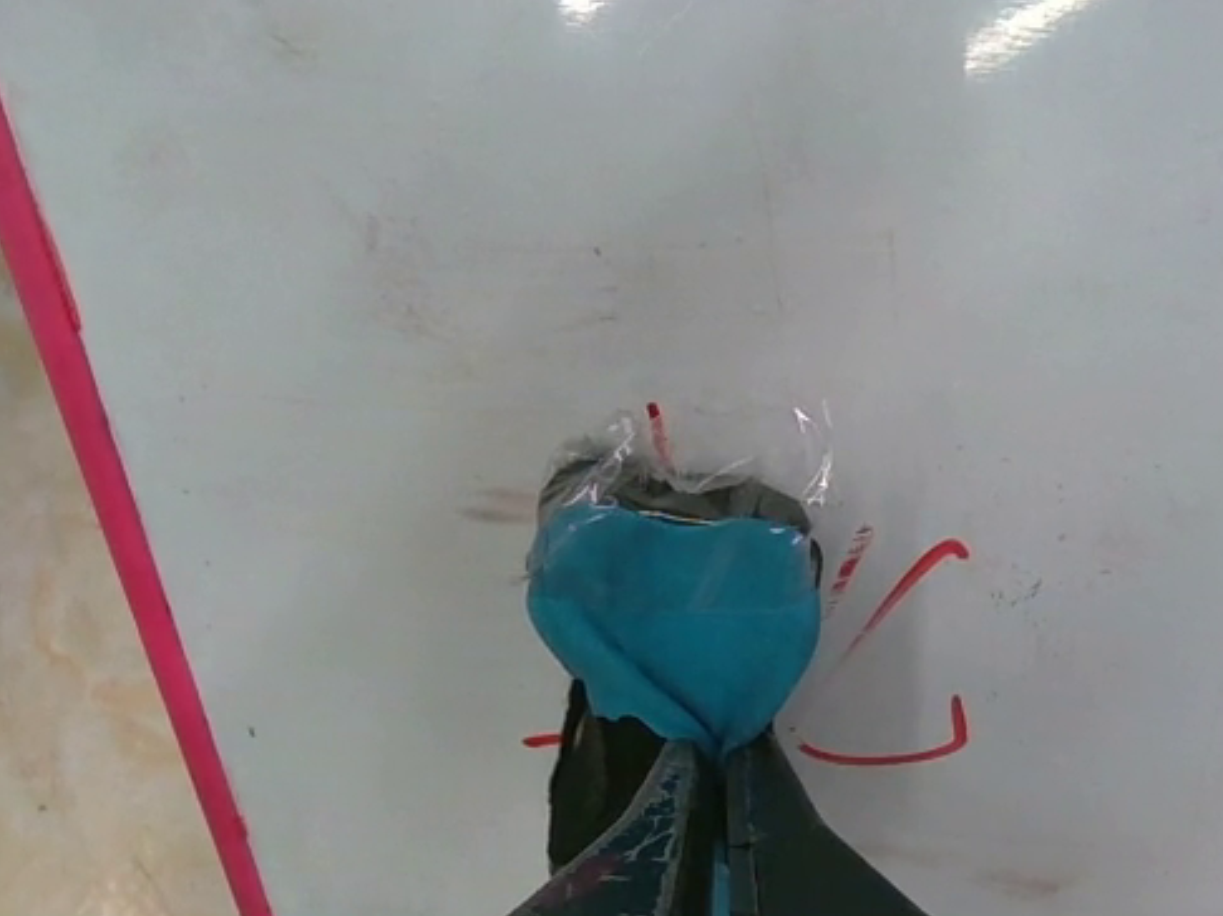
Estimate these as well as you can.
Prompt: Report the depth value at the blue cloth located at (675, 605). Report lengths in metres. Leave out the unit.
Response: 0.127

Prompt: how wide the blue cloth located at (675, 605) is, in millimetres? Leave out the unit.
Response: 33

